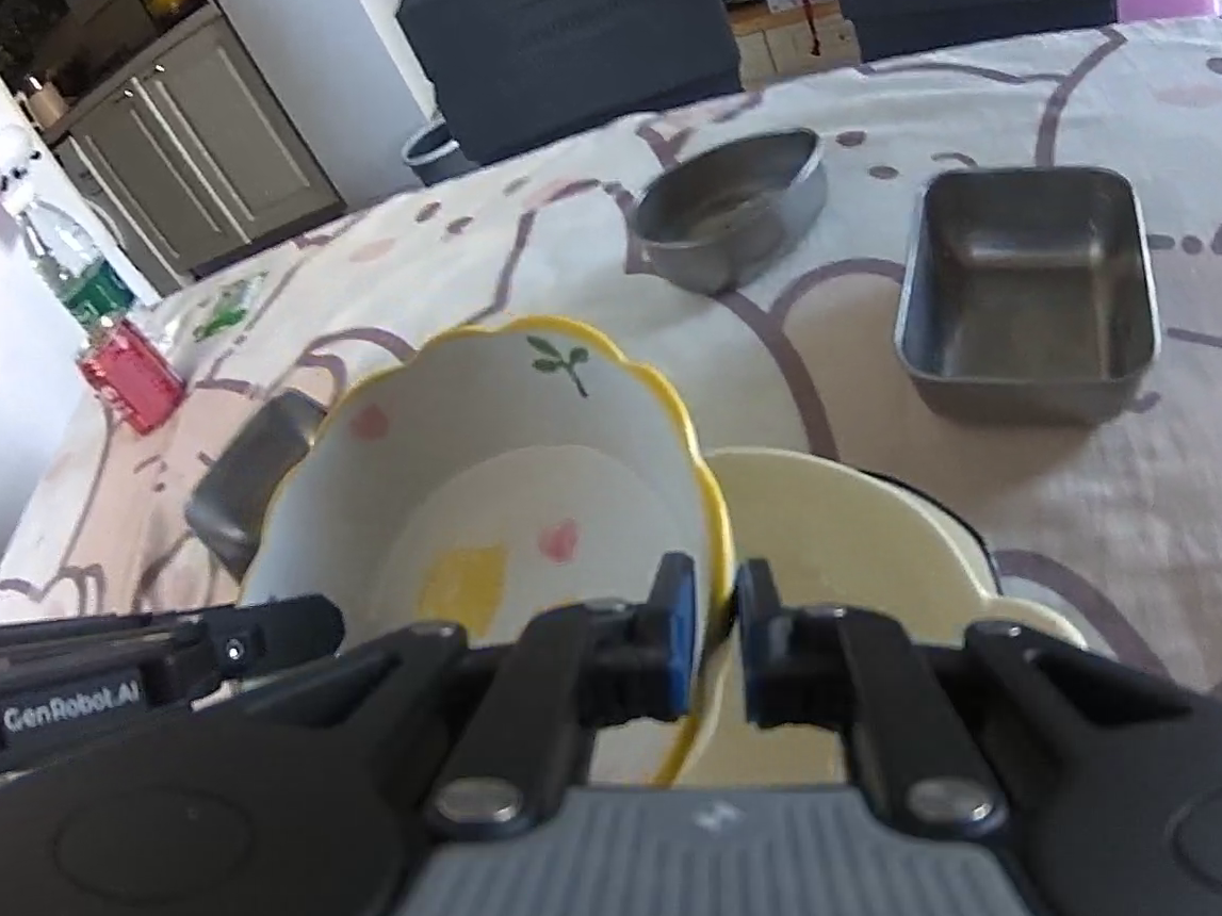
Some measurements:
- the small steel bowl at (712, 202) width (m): 0.105
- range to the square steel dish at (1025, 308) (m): 0.350
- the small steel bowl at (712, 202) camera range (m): 0.450
